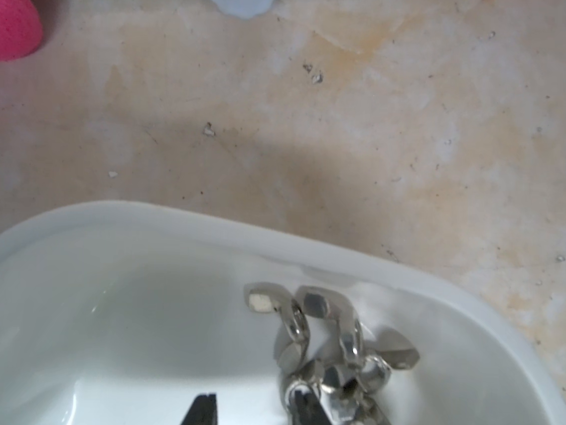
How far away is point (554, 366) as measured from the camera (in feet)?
0.494

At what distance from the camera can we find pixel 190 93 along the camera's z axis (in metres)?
0.148

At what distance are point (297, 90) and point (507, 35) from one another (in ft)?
0.339

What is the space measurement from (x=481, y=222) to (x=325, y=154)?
0.075m

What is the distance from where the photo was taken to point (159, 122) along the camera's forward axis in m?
0.146

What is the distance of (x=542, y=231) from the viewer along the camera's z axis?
0.157 metres

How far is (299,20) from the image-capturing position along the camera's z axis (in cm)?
15.7

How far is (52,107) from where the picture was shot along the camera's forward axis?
142mm

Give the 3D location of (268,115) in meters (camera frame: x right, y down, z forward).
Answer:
(-0.007, -0.040, 0.150)

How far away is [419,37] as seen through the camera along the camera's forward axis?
161 mm

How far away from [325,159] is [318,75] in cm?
3.7

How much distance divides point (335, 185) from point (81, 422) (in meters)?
0.140

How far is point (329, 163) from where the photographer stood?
0.151 metres

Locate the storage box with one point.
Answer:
[107,209]

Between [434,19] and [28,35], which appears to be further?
[434,19]

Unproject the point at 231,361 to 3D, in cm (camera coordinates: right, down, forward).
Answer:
(-2.2, 5.8, 13.7)
